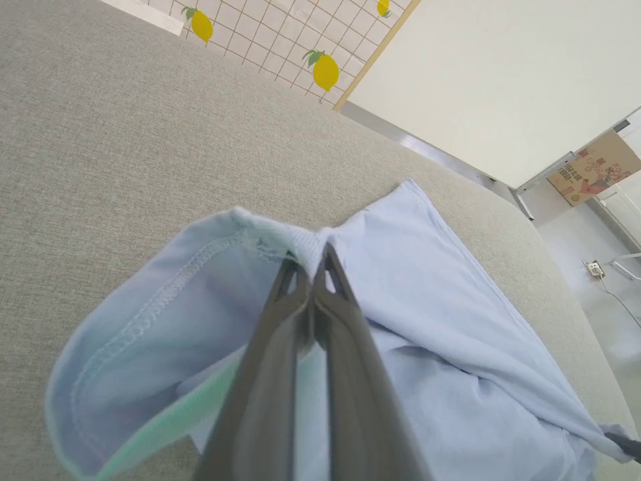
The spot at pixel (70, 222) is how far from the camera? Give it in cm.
18.4
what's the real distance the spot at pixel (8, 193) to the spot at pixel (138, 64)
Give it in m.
0.176
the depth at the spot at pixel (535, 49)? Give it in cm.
109.1
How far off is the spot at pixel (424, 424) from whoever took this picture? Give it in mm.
251
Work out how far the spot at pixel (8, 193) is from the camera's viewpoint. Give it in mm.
172
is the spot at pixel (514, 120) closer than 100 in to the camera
yes
